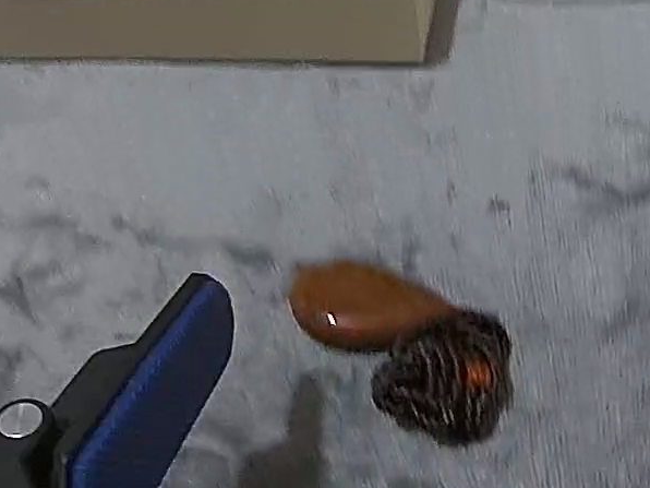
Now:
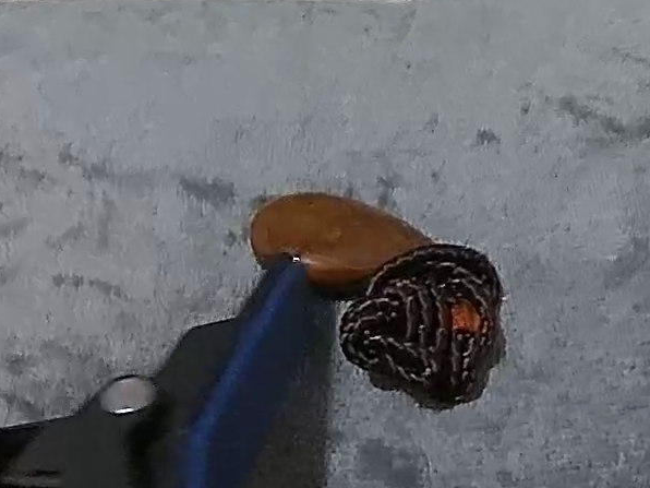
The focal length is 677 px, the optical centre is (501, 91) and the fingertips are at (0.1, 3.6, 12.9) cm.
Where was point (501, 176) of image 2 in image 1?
[511, 241]
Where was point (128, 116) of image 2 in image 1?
[172, 183]
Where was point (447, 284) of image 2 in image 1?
[463, 343]
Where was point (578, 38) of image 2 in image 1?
[583, 106]
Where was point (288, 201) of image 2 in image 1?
[323, 267]
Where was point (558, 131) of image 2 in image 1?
[563, 197]
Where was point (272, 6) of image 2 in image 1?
[301, 77]
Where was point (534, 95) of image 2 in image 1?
[542, 163]
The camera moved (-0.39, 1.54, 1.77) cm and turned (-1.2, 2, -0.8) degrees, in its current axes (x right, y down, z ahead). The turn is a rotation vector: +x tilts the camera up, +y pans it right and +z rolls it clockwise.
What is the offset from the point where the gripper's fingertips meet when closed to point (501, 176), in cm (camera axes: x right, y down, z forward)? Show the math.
Match in image 1: (511, 241)
Lens distortion: small
With the camera's turn undone = (511, 241) rotated by (1.2, -2, 0.8) degrees = (485, 226)
Parallax in y = 226 - 176 = 50 px
Pixels from centre = 226 - 91 = 135 px
Depth = (focal length * move down - pixels from centre * move ahead) / parallax = (677 * 1.54 - 135 * 1.77) / 50 = (1042.58 - 238.95) / 50 = 803.63 / 50 = 16.1 cm
Right of the camera = (x - centre x) * depth / focal length = (501 - 501) * 16.1 / 677 = 0.0 cm
Down from the camera = (y - centre y) * depth / focal length = (176 - 91) * 16.1 / 677 = 2.0 cm
From the fingertips = (right, down, depth) - fingertips = (0.0, 2.0, 16.1) - (0.1, 3.6, 12.9) = (-0.1, -1.6, 3.2) cm
Would the fingertips close on that exact spot? no
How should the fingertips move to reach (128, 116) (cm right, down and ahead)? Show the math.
Match in image 1: (172, 183)
Lens distortion: too large to triangulate
Depth by eye: about 15.8 cm
Right of the camera: about -9.8 cm
Down from the camera: about 0.7 cm
From the fingertips = (right, down, depth) - fingertips = (-9.8, 0.7, 15.8) - (0.1, 3.6, 12.9) = (-9.9, -2.9, 2.9) cm
Would the fingertips close on that exact spot? no
